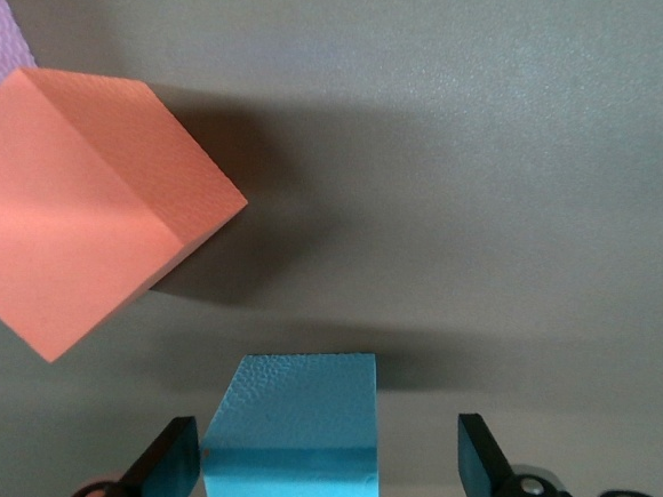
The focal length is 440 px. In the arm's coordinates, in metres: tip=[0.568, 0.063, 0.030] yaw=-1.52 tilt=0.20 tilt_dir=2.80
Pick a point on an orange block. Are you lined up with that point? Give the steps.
Orange block: at (105, 194)
Spot straight below the gripper: (328, 420)
Gap right in the picture ≈ -0.054 m
Gap up in the picture ≈ 0.089 m
Picture right, in the arm's axes = (cos(yaw), sin(yaw)) = (cos(-1.52), sin(-1.52)) = (0.051, -0.999)
Picture up, in the arm's axes = (-sin(yaw), cos(yaw)) = (0.999, 0.051)
Move = gap right × picture right + gap up × picture up = -0.054 × (0.051, -0.999) + 0.089 × (0.999, 0.051) = (0.086, 0.058) m
Target = tip + move = (0.568, 0.063) + (0.086, 0.058) = (0.654, 0.121) m
Distance to move = √(0.086² + 0.058²) = 0.104 m
Lined up (within 0.02 m)? 0.104 ≥ 0.02, so no
